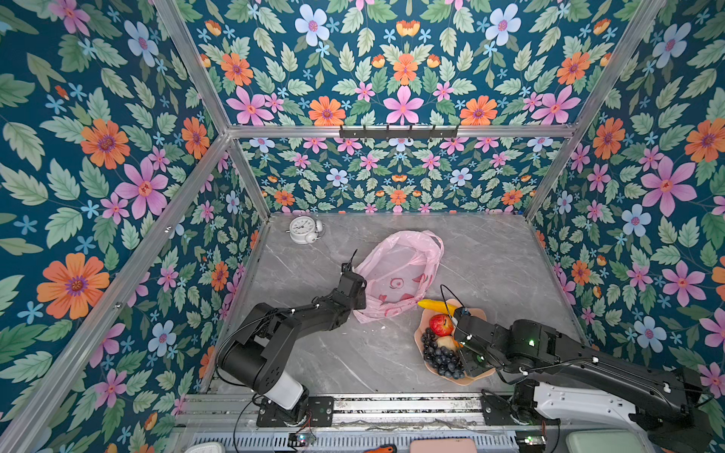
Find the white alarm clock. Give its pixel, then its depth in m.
(303, 230), 1.119 m
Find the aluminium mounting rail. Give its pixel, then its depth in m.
(353, 412), 0.767 m
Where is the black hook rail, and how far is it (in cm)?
(387, 134), 94.0 cm
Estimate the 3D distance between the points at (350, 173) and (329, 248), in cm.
31.7
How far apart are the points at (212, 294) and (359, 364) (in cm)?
53.6
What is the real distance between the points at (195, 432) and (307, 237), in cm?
66.3
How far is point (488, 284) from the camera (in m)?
1.01
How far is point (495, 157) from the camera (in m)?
1.06
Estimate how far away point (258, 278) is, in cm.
103.8
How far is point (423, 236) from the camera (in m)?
0.99
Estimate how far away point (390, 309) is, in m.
0.89
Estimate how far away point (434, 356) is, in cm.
77.1
